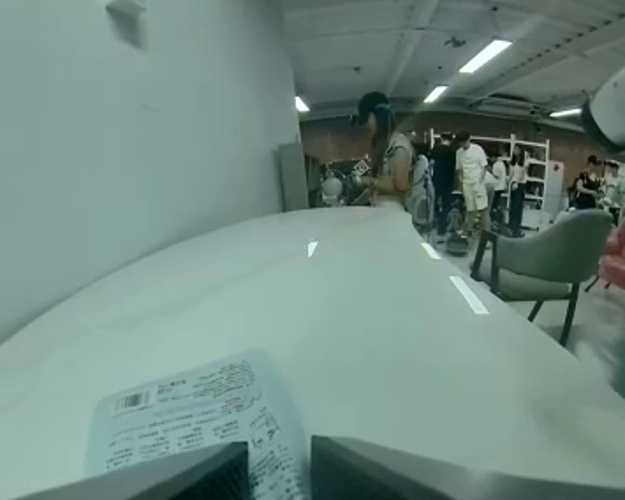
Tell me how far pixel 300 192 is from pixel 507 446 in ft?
4.918

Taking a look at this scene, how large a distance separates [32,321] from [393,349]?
44.2 centimetres

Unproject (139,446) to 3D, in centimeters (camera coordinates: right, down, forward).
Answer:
(-8.6, 9.6, 9.2)

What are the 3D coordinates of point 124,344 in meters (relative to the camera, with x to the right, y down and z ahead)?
(-0.164, 0.076, 0.186)

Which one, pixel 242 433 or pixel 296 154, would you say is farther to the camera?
pixel 296 154

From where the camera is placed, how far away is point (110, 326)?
21.6 cm

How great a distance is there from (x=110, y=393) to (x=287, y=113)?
6.628 feet

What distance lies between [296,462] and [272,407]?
0.104ft

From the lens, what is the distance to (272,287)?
0.283 meters

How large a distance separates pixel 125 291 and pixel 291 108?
202.0 cm

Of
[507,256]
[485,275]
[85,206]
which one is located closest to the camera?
[85,206]

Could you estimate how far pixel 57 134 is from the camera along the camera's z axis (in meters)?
0.303

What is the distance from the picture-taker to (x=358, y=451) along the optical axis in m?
0.080

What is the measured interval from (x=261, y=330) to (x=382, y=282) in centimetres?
14.6

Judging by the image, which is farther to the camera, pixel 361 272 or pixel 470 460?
pixel 361 272

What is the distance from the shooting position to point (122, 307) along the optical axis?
25.9 centimetres

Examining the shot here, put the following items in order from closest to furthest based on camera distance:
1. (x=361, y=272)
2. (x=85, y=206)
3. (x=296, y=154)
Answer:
(x=361, y=272), (x=85, y=206), (x=296, y=154)

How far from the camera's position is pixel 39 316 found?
0.823 ft

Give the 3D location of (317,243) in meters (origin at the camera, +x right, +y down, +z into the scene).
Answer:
(0.009, -0.011, 0.458)

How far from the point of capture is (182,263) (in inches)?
16.22

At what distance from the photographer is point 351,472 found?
2.70 inches

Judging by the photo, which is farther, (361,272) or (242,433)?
(361,272)

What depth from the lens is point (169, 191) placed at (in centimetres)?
58.6
